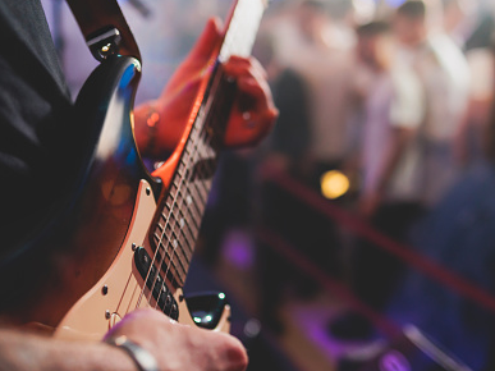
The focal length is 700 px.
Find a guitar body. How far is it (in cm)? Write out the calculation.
Position in the image: (101, 223)
Edge pixels: (83, 338), (127, 56)
Size in the image = sqrt((127 - 83)**2 + (338 - 56)**2) = 285 px
Real size ~ 31.4 cm
Depth = focal length * real size / size in the image = 700 * 31.4 / 285 = 77.1 cm
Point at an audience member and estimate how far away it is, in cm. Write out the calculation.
Position in the image: (385, 170)
Edge pixels: (367, 334), (388, 24)
Size in the image = sqrt((388 - 367)**2 + (334 - 24)**2) = 311 px
Real size ~ 114.9 cm
Depth = focal length * real size / size in the image = 700 * 114.9 / 311 = 258.6 cm
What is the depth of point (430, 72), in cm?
245.5
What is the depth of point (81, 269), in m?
0.737
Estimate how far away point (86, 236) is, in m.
0.742
